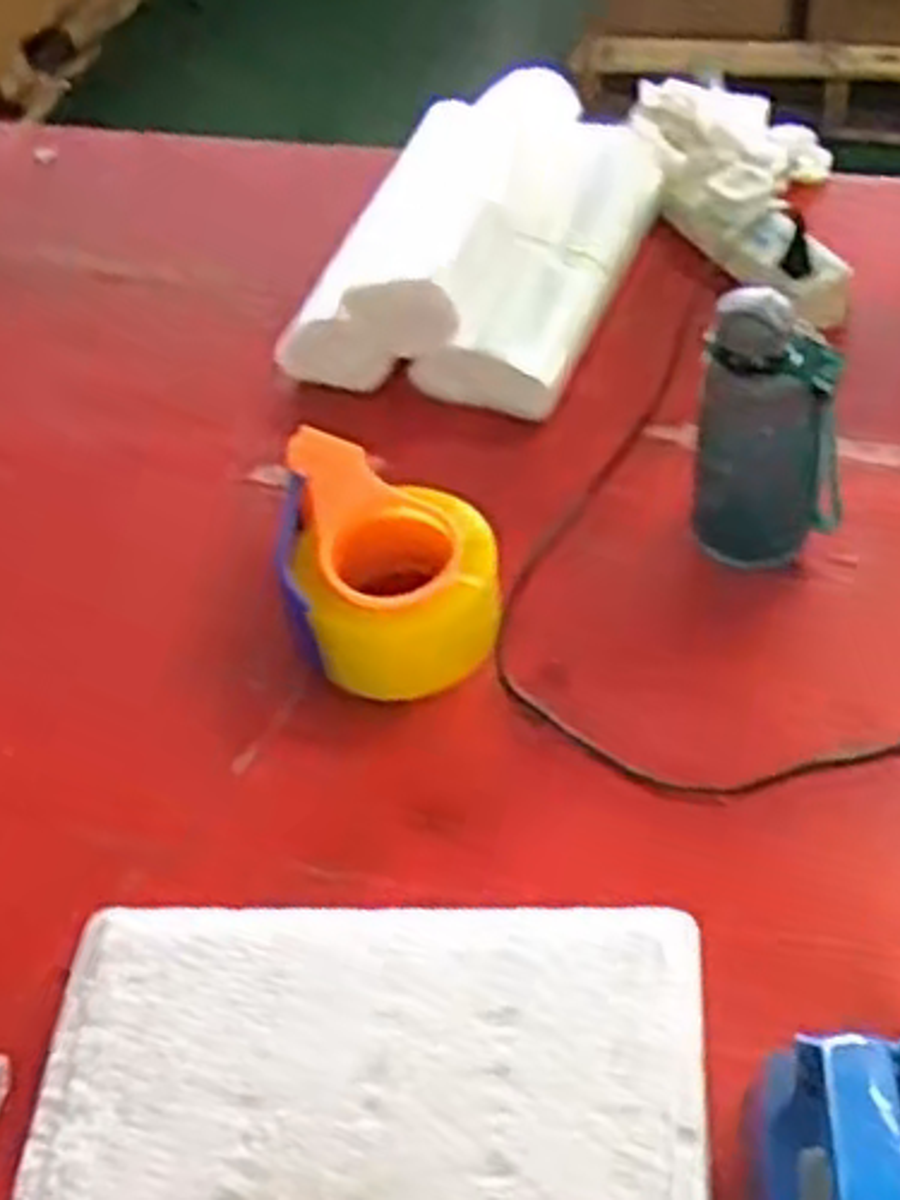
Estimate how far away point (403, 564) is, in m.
0.802
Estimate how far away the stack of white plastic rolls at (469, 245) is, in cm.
102.5
